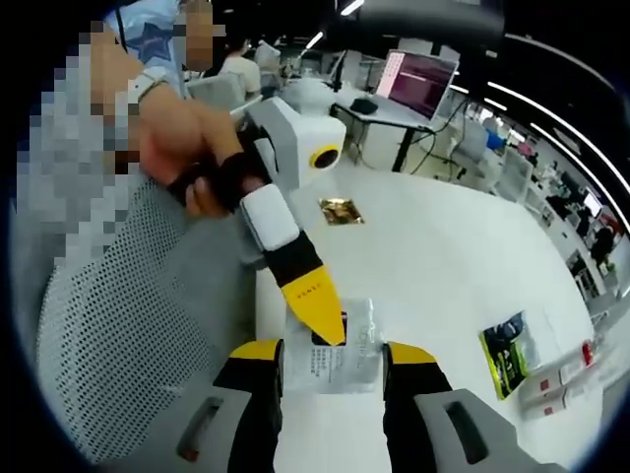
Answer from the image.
Does the point at (306, 340) appear deeper in the image than the point at (402, 79)? Return a boolean.
=> false
110 millimetres — is the point at (439, 354) closer than that to the camera? Return a boolean.
=> false
How far is the point at (439, 184) from where the picture was taken?
=> 514 millimetres
Find the depth of the point at (473, 294).
=> 269 millimetres
What distance is there between the point at (352, 331) and the point at (473, 294)?
=> 269 millimetres
distance camera the point at (234, 144)
=> 99 millimetres
